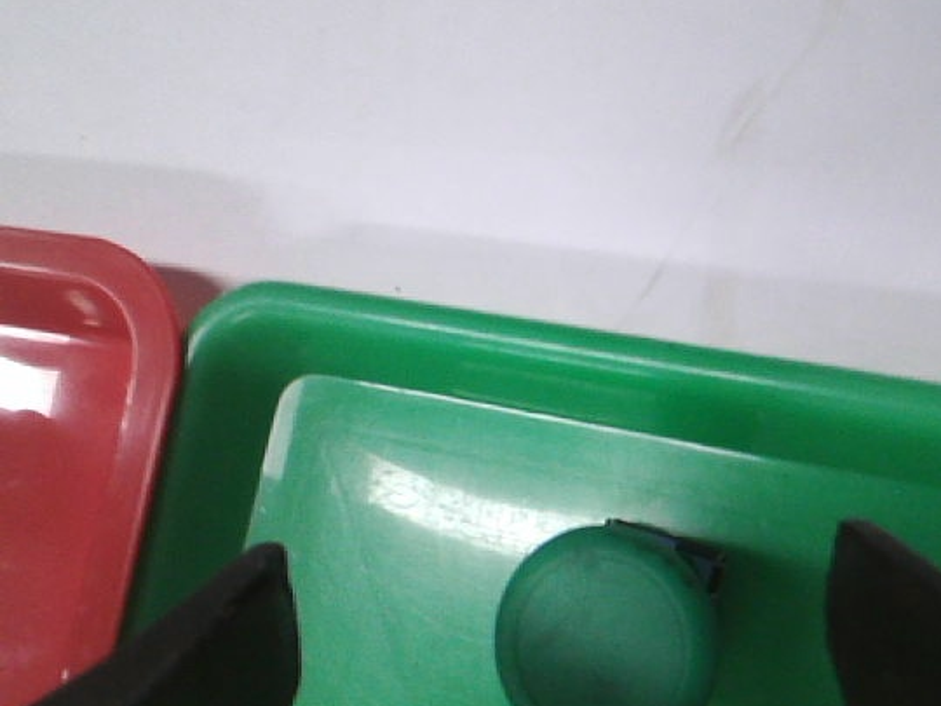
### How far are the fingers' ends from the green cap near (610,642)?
1.3 inches

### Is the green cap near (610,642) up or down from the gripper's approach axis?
down

